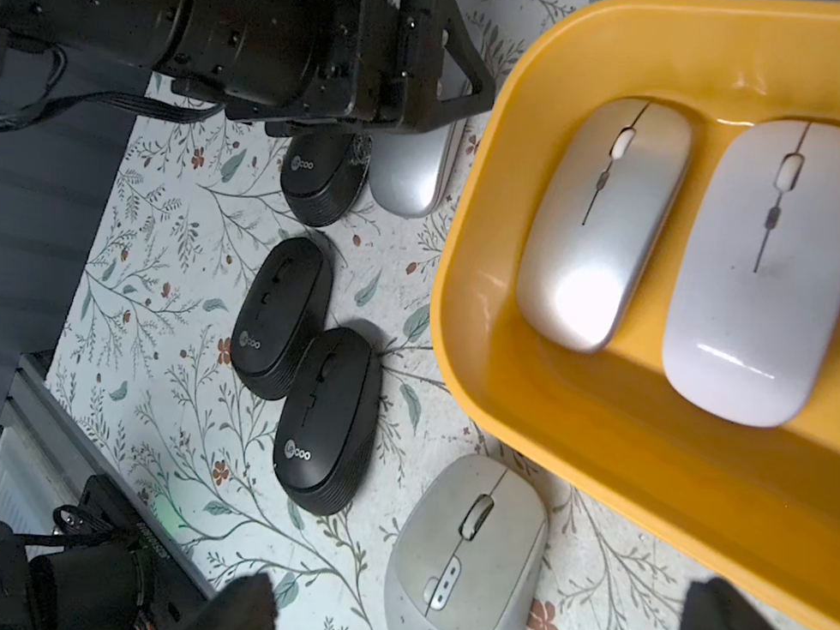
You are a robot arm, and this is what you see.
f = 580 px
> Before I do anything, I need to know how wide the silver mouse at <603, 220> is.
About 0.05 metres
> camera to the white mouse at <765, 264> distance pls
About 0.21 metres
